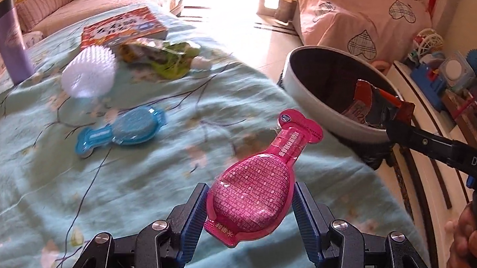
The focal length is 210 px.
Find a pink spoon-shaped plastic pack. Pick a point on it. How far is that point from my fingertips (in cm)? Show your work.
Where the fingertips would meet: at (248, 188), depth ~ 13.1 cm
Pink spoon-shaped plastic pack: at (248, 200), depth ~ 10.3 cm
Forward = object depth - fingertip depth = 10.3 - 13.1 = -2.8 cm
Right of the fingertips ~ 0.0 cm
Down from the fingertips ~ -0.1 cm
Distance = sqrt(forward**2 + right**2 + down**2) = sqrt((-2.8)**2 + 0.0**2 + (-0.1)**2) = 2.8 cm
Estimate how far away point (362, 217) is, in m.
0.16
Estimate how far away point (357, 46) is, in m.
1.03
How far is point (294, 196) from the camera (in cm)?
10.9
